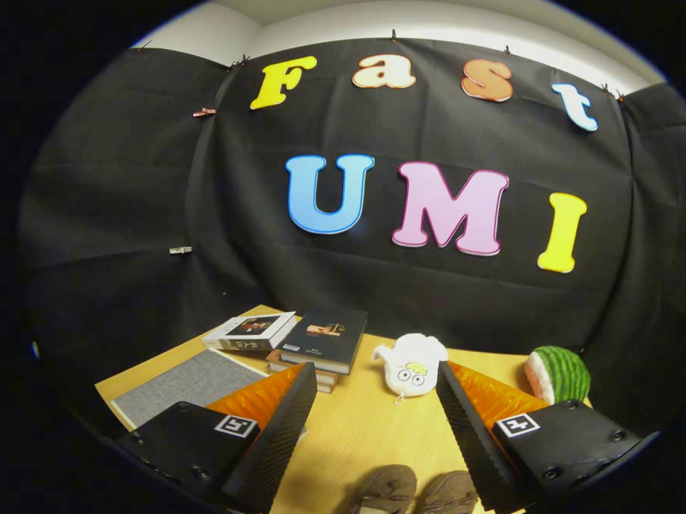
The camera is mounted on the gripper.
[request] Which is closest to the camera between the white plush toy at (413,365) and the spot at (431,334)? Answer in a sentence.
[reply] In the comparison between the white plush toy at (413,365) and the spot at (431,334), the closer to the camera is the white plush toy at (413,365).
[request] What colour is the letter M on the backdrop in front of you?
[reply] The letter M is light purple with a darker purple edge.
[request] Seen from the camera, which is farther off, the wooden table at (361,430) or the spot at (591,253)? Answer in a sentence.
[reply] Of the wooden table at (361,430) and the spot at (591,253), the one sitting further away is the spot at (591,253).
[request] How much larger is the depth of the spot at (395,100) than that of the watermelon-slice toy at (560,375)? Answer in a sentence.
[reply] The camera's distance to the spot at (395,100) is greater than its distance to the watermelon-slice toy at (560,375) by 41.3 cm.
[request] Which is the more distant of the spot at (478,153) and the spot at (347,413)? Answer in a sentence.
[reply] Looking at the spot at (478,153) and the spot at (347,413), the one further back is the spot at (478,153).
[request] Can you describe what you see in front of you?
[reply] I see some books, a flat grey item, a white plush toy, a watermelon-like plush and a pair of shoes, with my two gripper fingers reaching in from the bottom. Behind them hangs a dark cloth with large colourful letters on it.
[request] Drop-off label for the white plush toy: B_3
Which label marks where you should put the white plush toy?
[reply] The white plush toy should go to B_3.
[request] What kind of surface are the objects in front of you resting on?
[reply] They are resting on a light wooden tabletop.
